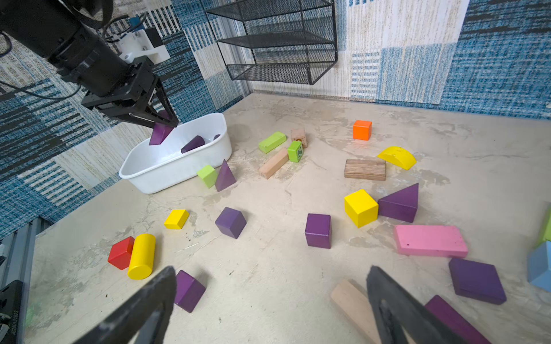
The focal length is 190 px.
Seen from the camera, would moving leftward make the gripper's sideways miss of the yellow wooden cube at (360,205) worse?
yes

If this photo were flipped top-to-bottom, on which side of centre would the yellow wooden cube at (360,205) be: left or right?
right

